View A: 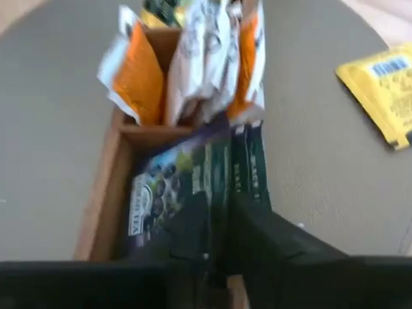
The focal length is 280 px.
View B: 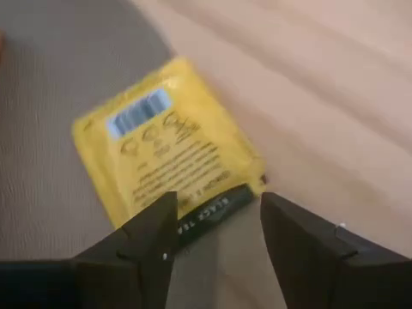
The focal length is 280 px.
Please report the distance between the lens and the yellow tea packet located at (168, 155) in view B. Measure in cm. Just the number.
11.9
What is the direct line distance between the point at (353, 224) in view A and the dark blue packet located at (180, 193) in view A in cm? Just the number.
11.4
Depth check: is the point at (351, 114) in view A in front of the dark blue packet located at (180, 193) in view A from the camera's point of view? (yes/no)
No
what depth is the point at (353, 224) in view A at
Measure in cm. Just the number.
17.0
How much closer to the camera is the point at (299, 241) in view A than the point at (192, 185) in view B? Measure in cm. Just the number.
4.7
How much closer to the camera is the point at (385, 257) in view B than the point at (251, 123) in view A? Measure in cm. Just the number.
6.1
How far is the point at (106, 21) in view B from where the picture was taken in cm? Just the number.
15.5
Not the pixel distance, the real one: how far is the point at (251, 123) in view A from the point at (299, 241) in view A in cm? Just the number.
6.5
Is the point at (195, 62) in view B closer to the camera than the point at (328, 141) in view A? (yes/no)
Yes
